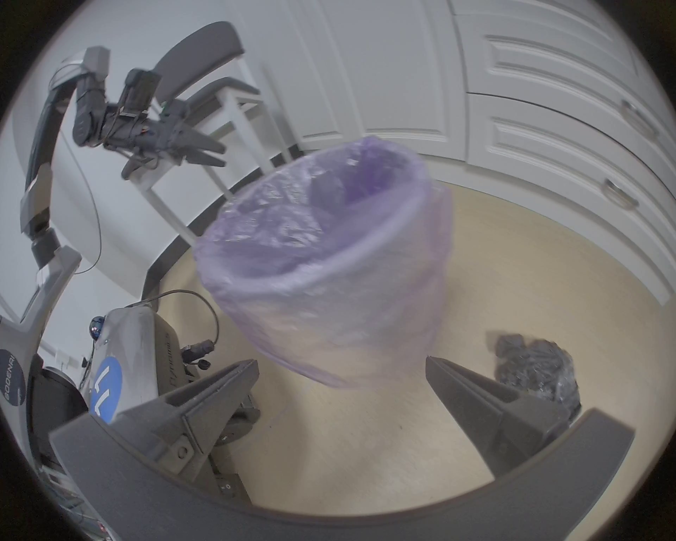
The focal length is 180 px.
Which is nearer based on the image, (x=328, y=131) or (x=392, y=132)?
(x=392, y=132)

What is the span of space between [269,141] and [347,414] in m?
1.24

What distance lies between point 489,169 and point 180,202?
4.104 ft

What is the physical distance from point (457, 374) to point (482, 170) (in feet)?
1.77

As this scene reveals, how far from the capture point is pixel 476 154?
340mm

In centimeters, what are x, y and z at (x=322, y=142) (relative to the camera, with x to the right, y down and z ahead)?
(-6.8, -56.6, 70.4)

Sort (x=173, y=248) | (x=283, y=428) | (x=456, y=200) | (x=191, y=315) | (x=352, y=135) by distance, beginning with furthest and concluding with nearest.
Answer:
1. (x=173, y=248)
2. (x=352, y=135)
3. (x=191, y=315)
4. (x=456, y=200)
5. (x=283, y=428)

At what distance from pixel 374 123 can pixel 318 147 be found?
0.35 m

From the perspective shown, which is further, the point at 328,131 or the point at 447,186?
the point at 328,131

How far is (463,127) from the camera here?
0.32 meters

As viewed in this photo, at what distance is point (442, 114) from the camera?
12.79 inches

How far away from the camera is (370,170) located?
20.6cm

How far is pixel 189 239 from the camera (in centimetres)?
47.2

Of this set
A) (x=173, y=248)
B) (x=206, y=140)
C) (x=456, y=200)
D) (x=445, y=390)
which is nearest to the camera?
(x=445, y=390)

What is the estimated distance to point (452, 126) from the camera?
0.33 m

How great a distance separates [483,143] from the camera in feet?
1.01

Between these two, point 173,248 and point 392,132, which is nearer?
point 392,132

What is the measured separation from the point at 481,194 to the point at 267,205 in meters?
0.55

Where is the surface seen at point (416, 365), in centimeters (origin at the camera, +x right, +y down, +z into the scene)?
(12.1, 14.5, 24.9)

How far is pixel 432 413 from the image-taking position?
0.650 ft

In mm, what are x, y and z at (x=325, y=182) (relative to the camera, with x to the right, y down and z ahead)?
(-18, -131, 254)

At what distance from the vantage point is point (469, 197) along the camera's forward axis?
0.42 meters

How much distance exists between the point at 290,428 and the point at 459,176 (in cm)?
70.9
